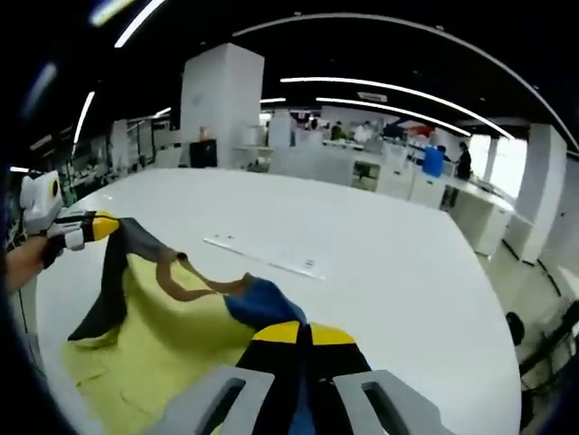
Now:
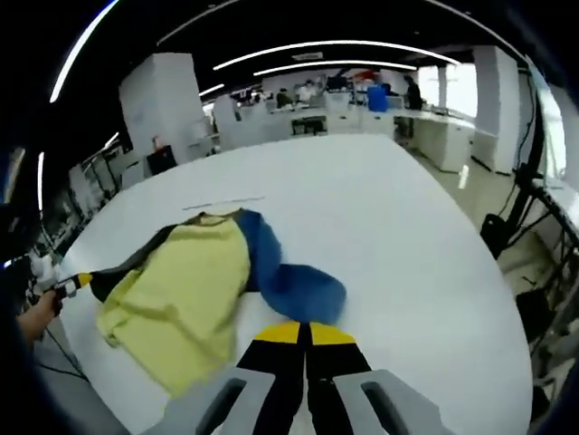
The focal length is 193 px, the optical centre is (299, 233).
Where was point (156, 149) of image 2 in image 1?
[202, 140]
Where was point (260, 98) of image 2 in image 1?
[316, 124]
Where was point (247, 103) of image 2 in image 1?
[303, 126]
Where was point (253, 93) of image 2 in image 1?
[311, 118]
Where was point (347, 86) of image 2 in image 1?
[402, 137]
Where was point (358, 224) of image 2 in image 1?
[431, 362]
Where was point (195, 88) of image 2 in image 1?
[258, 93]
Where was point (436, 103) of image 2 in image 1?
[481, 176]
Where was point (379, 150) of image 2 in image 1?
[447, 238]
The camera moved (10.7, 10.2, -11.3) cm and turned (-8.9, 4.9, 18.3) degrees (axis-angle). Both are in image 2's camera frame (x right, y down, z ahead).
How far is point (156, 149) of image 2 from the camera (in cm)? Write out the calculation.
Same point in image 1: (202, 140)
Lens distortion: too large to triangulate
Depth ≈ 203.5 cm
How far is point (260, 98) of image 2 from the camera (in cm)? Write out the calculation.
Same point in image 1: (316, 124)
Lens distortion: too large to triangulate
Depth ≈ 372.6 cm
